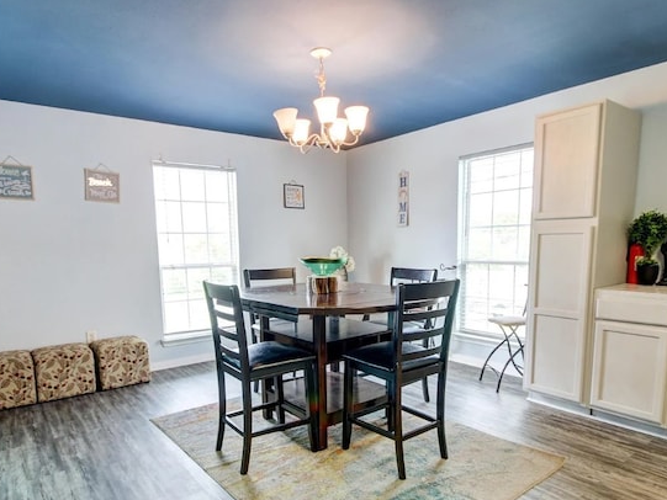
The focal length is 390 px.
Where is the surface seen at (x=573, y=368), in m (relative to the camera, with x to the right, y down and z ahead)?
(1.60, 0.79, 2.70)

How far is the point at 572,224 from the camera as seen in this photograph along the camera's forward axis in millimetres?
2664

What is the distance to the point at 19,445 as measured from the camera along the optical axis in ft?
7.24

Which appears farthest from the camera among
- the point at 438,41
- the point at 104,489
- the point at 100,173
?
the point at 100,173

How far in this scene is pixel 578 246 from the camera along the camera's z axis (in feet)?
8.68

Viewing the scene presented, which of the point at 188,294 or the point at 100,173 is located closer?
the point at 100,173

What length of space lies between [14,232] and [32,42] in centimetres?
140

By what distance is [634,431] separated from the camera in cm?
248

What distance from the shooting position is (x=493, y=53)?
7.83 ft

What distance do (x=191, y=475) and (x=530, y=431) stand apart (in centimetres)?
199

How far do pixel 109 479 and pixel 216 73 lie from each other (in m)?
2.38

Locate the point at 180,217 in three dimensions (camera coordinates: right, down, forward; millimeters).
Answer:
(-1476, -316, 3731)

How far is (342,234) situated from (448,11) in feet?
10.3

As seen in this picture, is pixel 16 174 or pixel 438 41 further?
pixel 16 174

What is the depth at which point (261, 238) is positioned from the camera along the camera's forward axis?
4212mm

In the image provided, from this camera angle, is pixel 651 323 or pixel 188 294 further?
pixel 188 294

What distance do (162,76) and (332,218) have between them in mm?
2609

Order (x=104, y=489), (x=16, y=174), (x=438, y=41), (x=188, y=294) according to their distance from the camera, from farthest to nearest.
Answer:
(x=188, y=294), (x=16, y=174), (x=438, y=41), (x=104, y=489)

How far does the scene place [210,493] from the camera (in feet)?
5.96

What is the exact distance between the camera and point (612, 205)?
2.65m

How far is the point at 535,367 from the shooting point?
2.89 m

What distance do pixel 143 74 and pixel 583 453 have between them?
3425mm

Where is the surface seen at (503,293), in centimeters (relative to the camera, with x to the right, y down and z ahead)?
(150, 39, 357)
